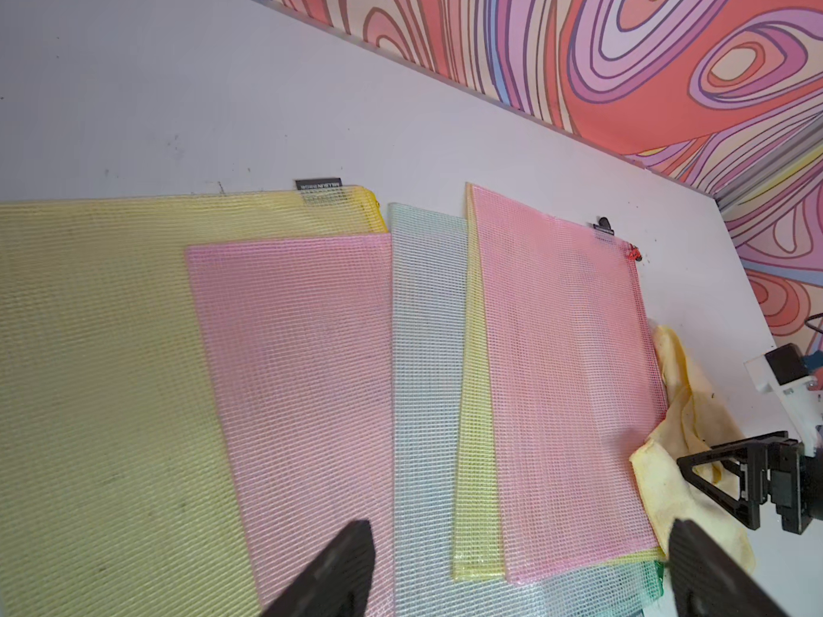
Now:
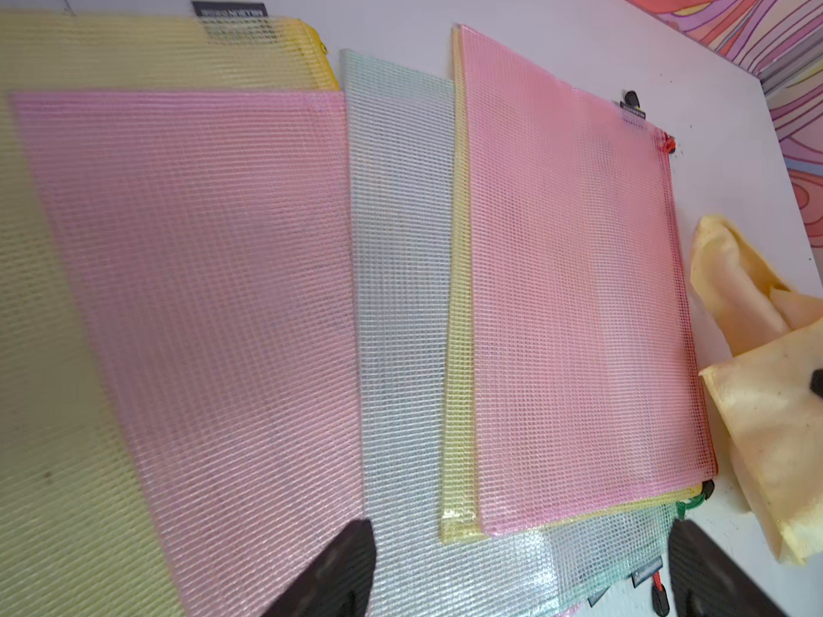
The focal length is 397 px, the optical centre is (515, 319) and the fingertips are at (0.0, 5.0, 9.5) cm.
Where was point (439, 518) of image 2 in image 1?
[451, 558]
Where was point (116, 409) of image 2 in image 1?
[230, 459]
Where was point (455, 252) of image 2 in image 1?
[467, 345]
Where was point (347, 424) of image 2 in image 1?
[384, 477]
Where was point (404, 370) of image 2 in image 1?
[427, 436]
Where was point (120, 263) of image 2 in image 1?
[241, 356]
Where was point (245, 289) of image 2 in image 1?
[318, 373]
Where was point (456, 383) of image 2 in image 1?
[467, 450]
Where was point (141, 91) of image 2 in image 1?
[261, 240]
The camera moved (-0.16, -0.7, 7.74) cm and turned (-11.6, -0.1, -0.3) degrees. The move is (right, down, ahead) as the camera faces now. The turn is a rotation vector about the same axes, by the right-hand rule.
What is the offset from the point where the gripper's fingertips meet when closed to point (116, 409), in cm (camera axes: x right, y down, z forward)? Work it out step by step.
Match in image 1: (230, 459)
Lens distortion: small
Without the rotation = (230, 459) rotated by (11.6, 0.1, 0.3) degrees = (244, 372)
Disparity in x = 244 - 116 = 128 px
Pixels from centre = 244 - 515 = -271 px
Depth = (focal length × move right - pixels from centre × move ahead) / disparity = (397 × (-0.16) - (-271) × 7.74) / 128 = (-63.52 - (-2097.54)) / 128 = 2034.02 / 128 = 15.9 cm
Right of the camera ≈ -16.1 cm
Down from the camera ≈ 3.4 cm
From the fingertips = (right, down, depth) - fingertips = (-16.1, 3.4, 15.9) - (0.0, 5.0, 9.5) = (-16.1, -1.6, 6.4) cm
Between the fingers? no
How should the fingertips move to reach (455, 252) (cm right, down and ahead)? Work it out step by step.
Match in image 1: (467, 345)
Lens distortion: small, but non-square pixels can throw off triangulation
Depth by eye ≈ 26.0 cm
Right of the camera ≈ -3.9 cm
Down from the camera ≈ -4.1 cm
From the fingertips = (right, down, depth) - fingertips = (-3.9, -4.1, 26.0) - (0.0, 5.0, 9.5) = (-3.9, -9.1, 16.5) cm
Between the fingers? no
